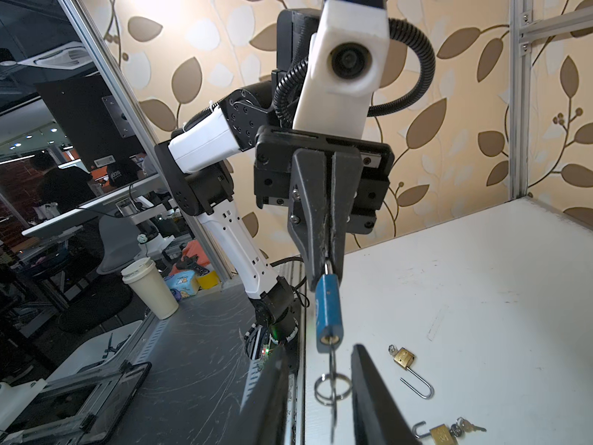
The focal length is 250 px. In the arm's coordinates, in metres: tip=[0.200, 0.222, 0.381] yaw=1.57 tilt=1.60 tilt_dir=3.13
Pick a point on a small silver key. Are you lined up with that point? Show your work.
Small silver key: at (463, 422)
Going straight down, the gripper lands: below the picture
Offset right in the picture ≈ 0.114 m
Offset up in the picture ≈ 0.144 m
Picture right, in the arm's axes = (cos(yaw), sin(yaw)) = (cos(1.57), sin(1.57)) = (0.001, 1.000)
Picture up, in the arm's axes = (-sin(yaw), cos(yaw)) = (-1.000, 0.001)
Move = offset right · picture right + offset up · picture up = 0.114 · (0.001, 1.000) + 0.144 · (-1.000, 0.001) = (-0.144, 0.114) m
Goal = tip + move = (0.200, 0.222) + (-0.144, 0.114) = (0.056, 0.336) m
Distance to move = √((-0.144)² + 0.114²) = 0.184 m
Lined up (within 0.02 m)? 0.184 ≥ 0.02, so no
